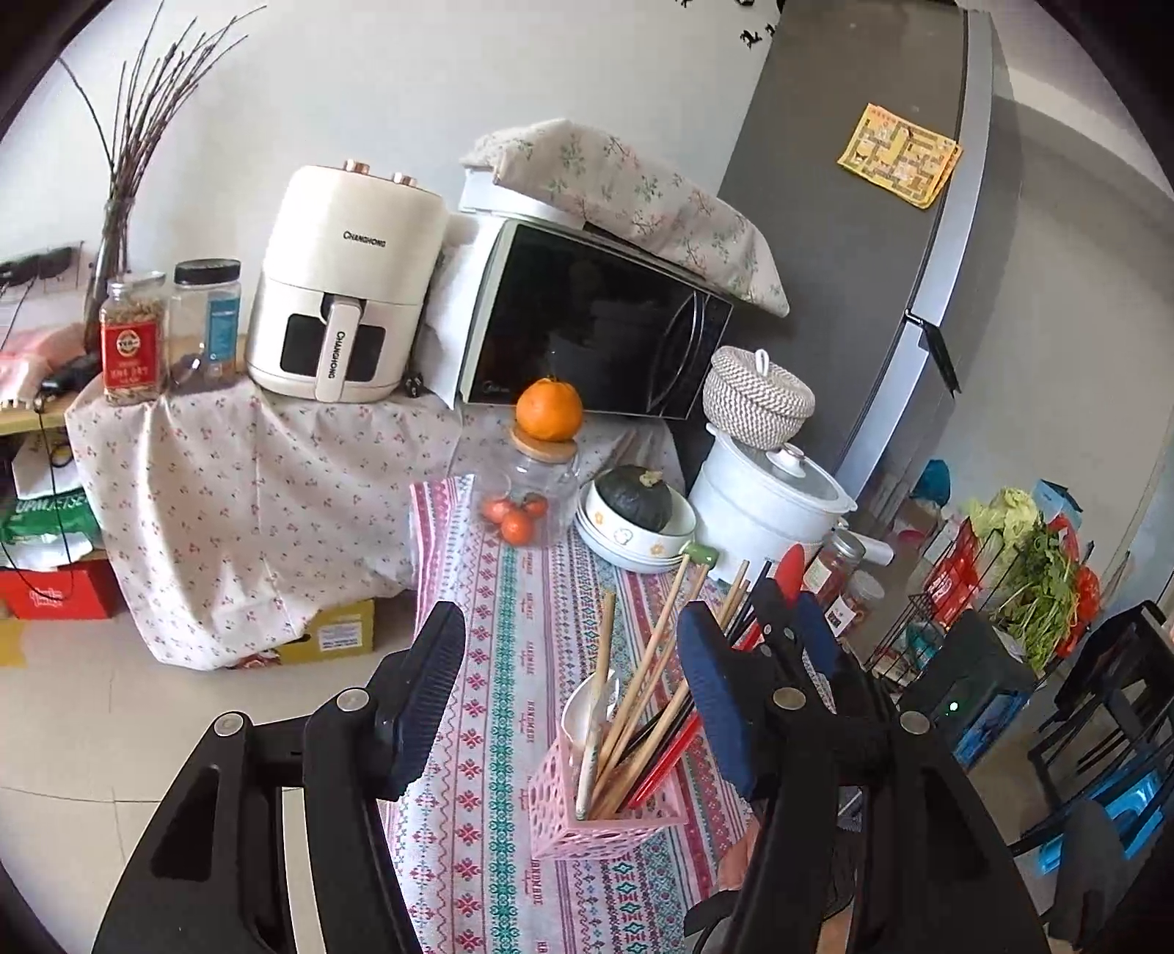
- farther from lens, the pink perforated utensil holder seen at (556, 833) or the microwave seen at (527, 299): microwave
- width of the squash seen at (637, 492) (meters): 0.107
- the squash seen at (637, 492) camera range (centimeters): 56.6
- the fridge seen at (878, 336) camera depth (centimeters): 67.8
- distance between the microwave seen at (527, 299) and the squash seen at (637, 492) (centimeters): 28.2
